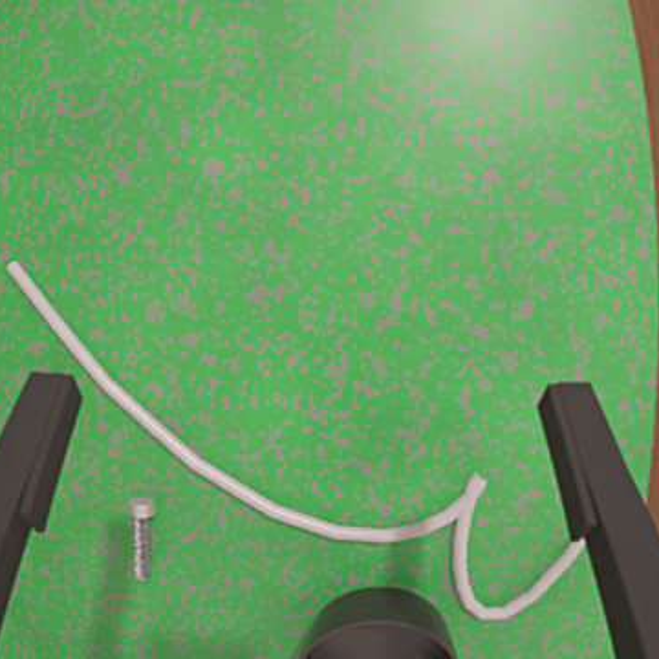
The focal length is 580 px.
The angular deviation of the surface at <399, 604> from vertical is 4°.
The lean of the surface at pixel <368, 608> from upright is 3°.
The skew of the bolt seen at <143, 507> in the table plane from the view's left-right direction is 85°.
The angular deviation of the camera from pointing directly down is 7°.
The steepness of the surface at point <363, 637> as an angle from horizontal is 0°.
